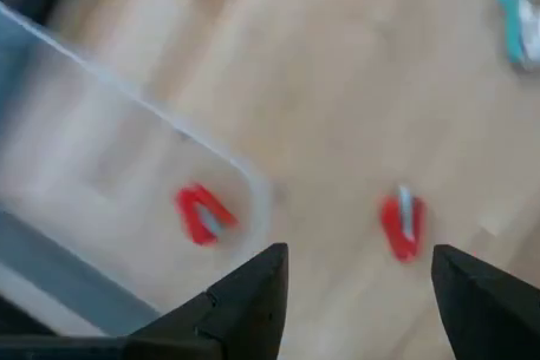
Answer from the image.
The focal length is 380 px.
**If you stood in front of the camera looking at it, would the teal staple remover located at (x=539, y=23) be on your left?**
yes

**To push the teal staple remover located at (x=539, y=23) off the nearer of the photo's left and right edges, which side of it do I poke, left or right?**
left

